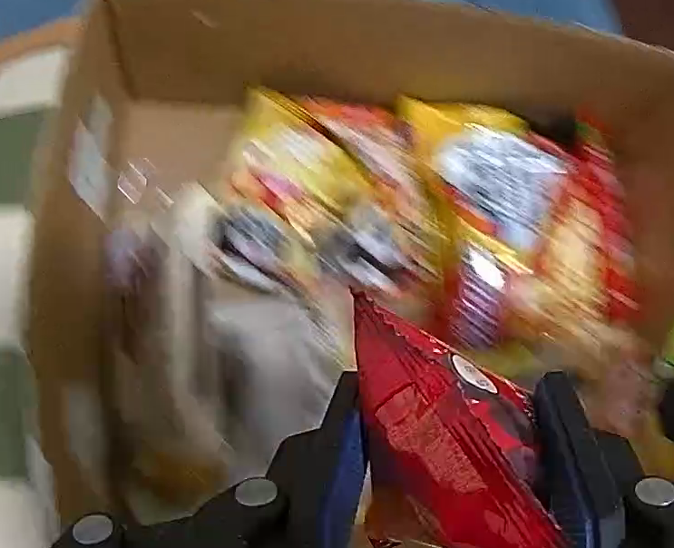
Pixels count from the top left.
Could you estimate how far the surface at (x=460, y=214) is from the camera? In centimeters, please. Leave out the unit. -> 28.3
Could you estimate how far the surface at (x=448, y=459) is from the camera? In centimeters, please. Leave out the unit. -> 9.4
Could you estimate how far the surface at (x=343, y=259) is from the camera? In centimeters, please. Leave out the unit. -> 27.6
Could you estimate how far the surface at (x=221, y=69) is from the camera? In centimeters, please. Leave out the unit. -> 27.0
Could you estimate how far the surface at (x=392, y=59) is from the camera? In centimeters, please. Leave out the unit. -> 26.7
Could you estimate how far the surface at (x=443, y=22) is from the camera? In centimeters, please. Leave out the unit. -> 23.7
